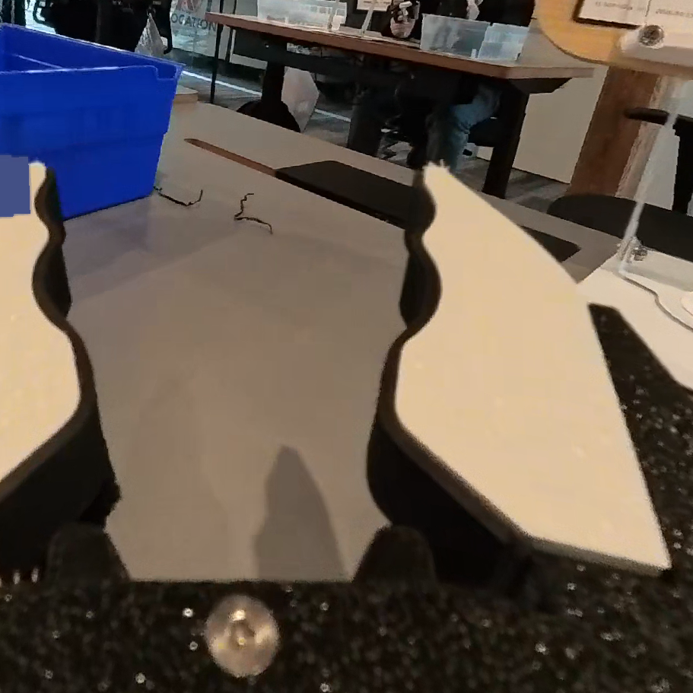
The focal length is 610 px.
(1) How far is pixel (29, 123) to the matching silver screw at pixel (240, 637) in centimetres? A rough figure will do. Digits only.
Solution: 33
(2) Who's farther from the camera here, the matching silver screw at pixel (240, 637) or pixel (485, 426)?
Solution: pixel (485, 426)
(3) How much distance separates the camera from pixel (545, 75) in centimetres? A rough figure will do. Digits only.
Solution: 180
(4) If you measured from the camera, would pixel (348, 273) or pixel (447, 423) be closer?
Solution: pixel (447, 423)
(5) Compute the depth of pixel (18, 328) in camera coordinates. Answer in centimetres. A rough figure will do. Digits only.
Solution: 8
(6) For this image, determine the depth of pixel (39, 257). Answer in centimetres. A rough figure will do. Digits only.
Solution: 9
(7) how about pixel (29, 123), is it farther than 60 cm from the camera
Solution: nope
